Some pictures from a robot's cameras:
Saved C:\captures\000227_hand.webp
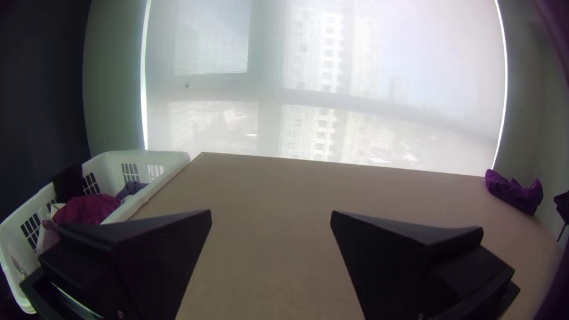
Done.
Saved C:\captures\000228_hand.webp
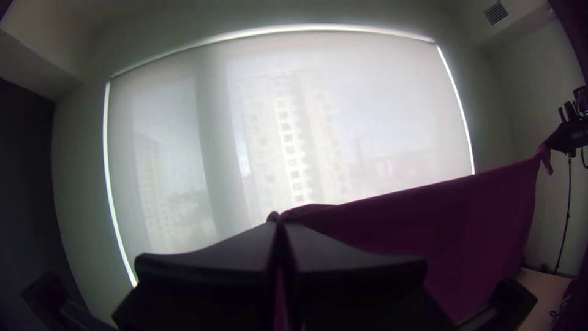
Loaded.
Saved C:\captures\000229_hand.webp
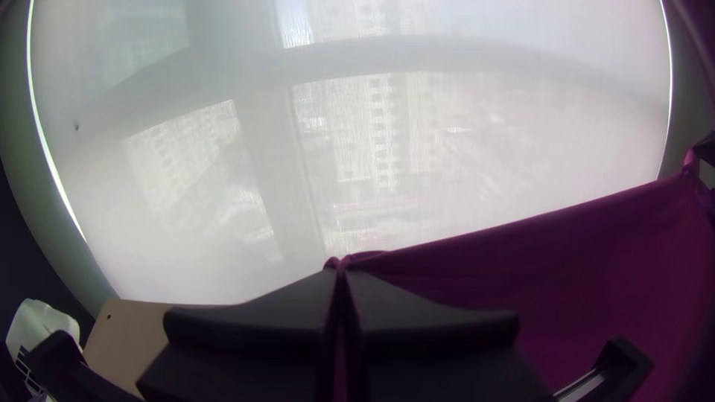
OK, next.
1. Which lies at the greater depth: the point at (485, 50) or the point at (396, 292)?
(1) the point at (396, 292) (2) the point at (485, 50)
(2) the point at (485, 50)
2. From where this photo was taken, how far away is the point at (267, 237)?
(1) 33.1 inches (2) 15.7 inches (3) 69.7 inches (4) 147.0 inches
(2) 15.7 inches
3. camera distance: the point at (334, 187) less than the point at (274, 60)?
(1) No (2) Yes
(1) No
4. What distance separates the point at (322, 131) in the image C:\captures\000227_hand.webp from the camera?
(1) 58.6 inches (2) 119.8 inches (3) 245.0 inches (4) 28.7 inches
(4) 28.7 inches
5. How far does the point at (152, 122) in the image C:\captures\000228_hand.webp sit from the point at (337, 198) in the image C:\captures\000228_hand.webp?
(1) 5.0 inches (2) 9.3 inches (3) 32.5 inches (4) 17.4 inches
(3) 32.5 inches
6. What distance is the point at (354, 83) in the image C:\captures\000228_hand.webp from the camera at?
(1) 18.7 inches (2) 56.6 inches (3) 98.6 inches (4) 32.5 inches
(4) 32.5 inches
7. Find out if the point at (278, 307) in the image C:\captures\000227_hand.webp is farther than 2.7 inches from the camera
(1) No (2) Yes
(2) Yes
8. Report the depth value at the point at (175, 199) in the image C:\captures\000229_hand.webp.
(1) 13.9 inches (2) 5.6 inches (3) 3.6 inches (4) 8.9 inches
(1) 13.9 inches
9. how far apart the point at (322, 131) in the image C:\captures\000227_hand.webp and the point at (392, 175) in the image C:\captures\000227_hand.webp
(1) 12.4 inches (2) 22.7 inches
(1) 12.4 inches
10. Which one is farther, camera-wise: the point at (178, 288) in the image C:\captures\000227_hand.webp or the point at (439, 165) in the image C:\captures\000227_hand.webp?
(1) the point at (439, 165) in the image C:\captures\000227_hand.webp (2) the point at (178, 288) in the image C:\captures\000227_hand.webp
(1) the point at (439, 165) in the image C:\captures\000227_hand.webp
